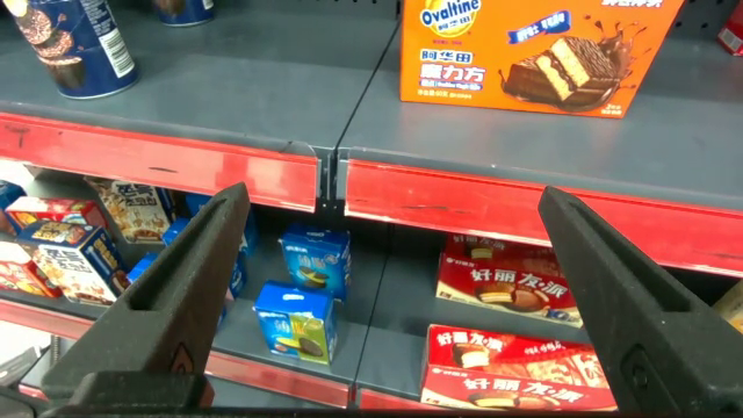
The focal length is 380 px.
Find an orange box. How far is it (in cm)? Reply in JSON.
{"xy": [535, 56], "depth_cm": 28.7}
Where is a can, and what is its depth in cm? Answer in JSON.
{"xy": [67, 28], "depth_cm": 29.4}
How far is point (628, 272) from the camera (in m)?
0.09
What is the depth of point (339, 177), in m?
0.27
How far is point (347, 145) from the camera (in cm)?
27.8
